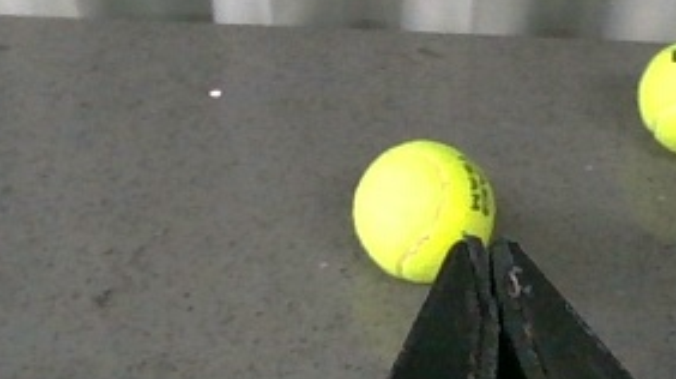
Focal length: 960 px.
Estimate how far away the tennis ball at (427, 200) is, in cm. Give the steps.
True span ≈ 6.5 cm
Endpoints: (364, 248), (476, 165)
Span in the image = sqrt((476 - 364)^2 + (248 - 165)^2) = 139 px
Distance from the camera = focal length * true span / span in the image = 960 * 6.5 / 139 = 44.9 cm
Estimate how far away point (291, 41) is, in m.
0.647
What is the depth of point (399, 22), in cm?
67.4
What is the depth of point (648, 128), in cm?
55.7
